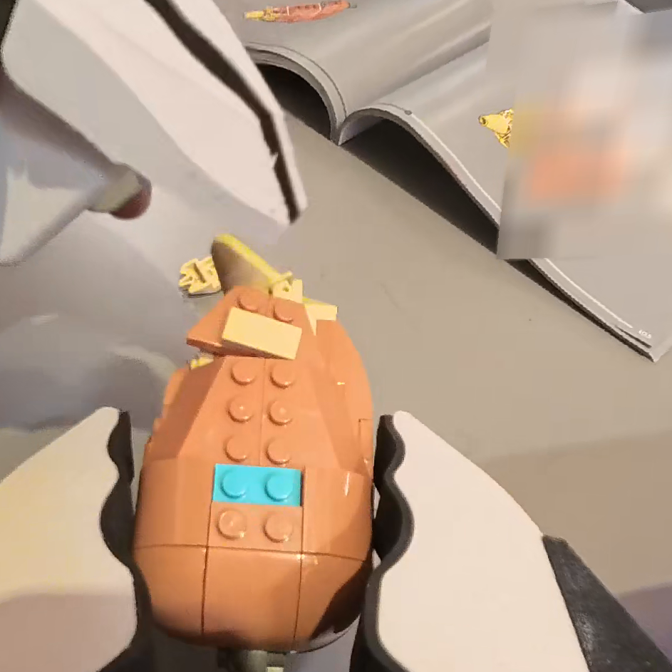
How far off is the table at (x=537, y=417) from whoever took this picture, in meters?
About 0.224 meters
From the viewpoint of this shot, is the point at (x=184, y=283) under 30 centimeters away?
Yes
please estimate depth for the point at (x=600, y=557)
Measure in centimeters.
About 19.0 centimeters
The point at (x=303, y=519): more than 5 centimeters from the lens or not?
Yes
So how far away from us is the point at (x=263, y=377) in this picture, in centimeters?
About 11.5 centimeters
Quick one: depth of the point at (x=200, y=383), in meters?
About 0.114 meters
